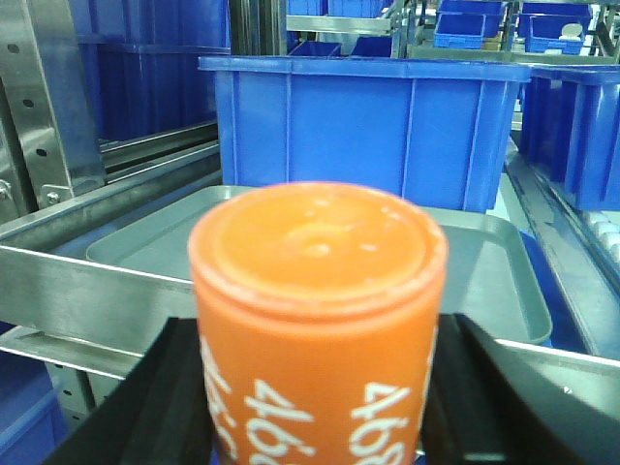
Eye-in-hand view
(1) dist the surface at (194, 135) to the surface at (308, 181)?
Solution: 17.9 inches.
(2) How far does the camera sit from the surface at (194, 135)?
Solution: 37.5 inches.
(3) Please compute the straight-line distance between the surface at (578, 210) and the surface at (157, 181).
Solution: 21.7 inches.
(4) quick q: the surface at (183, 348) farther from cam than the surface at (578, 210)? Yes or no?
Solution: No.
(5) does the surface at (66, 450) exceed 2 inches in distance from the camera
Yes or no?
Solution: Yes.
